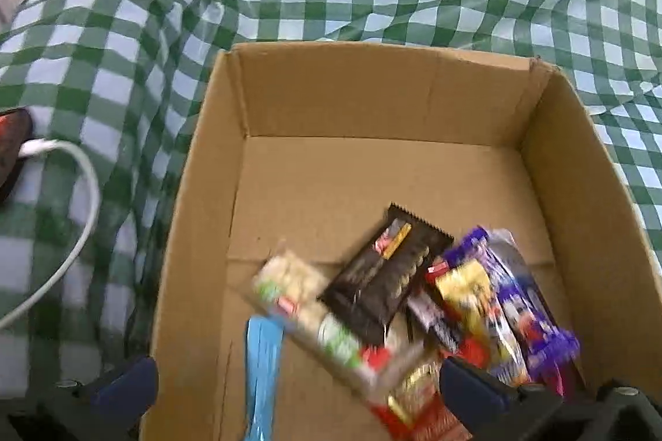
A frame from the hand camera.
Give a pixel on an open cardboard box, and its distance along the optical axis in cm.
[390, 98], 34.4cm
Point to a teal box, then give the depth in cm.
The camera can't see the teal box from here.
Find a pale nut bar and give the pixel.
[308, 308]
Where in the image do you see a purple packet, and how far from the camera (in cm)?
[530, 308], 24.8cm
